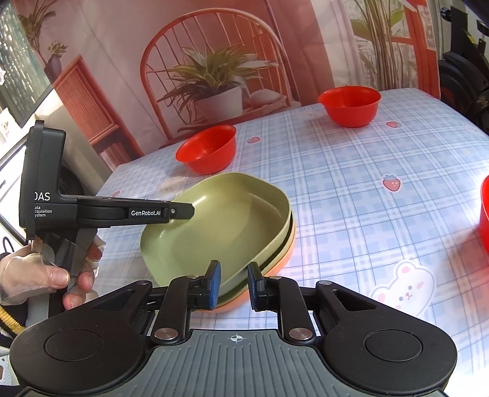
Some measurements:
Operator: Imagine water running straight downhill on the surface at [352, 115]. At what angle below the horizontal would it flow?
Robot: 67 deg
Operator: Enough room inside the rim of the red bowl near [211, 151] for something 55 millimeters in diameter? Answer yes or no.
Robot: yes
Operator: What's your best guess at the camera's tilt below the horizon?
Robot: 38 deg
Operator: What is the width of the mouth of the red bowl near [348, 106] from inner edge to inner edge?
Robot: 110 millimeters
